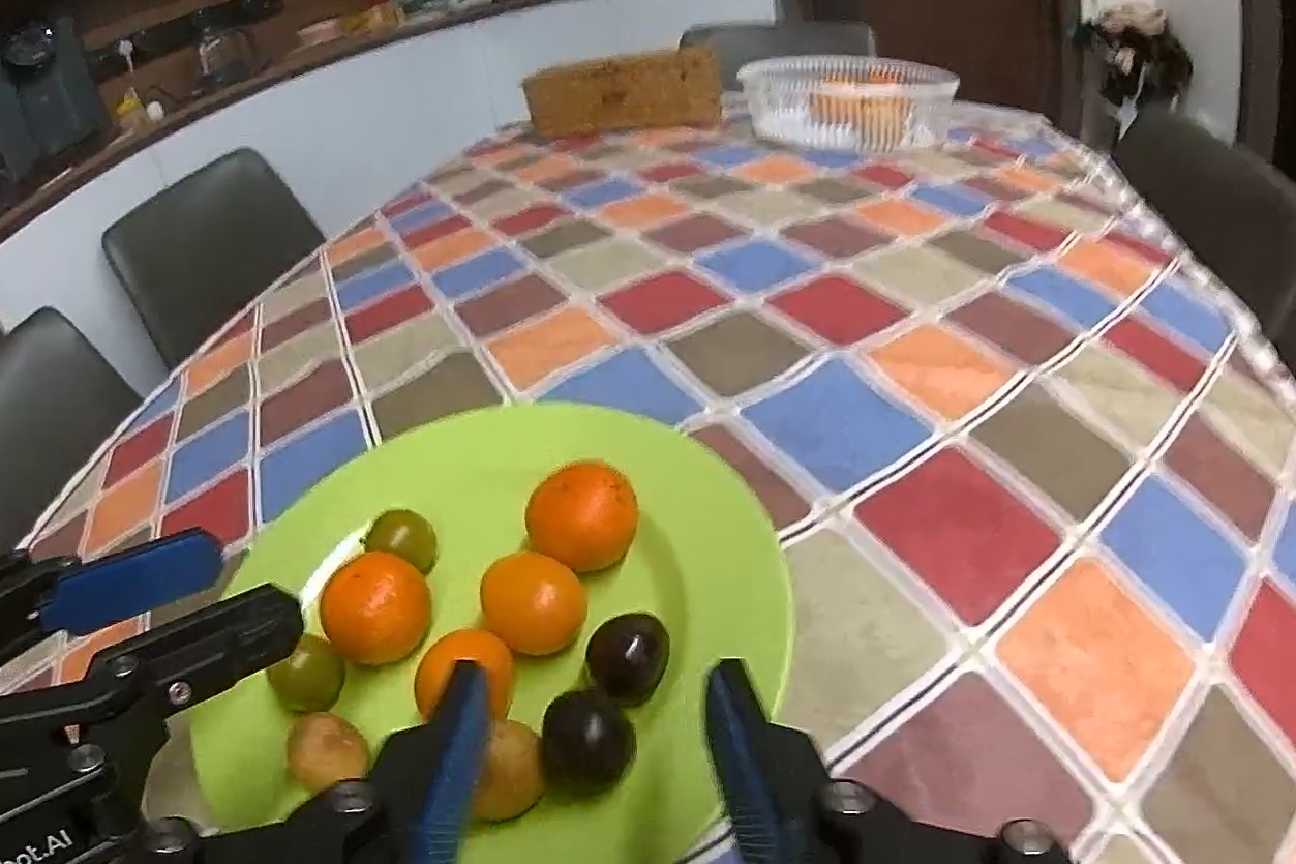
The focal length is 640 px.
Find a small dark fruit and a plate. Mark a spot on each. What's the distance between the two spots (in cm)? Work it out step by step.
Small dark fruit: pixel (630, 648), depth ≈ 17.9 cm
Plate: pixel (704, 559), depth ≈ 21.1 cm
Gap in the image plane ≈ 3.5 cm
Depth gap = 21.1 - 17.9 = 3.2 cm
Straight-line distance = sqrt(gap in the image plane^2 + depth gap^2) = sqrt(3.5^2 + 3.2^2) = 4.7 cm
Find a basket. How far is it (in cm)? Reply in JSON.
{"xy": [803, 101], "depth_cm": 55.6}
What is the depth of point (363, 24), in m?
1.445
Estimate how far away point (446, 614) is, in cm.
22.8
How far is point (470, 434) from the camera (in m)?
0.280
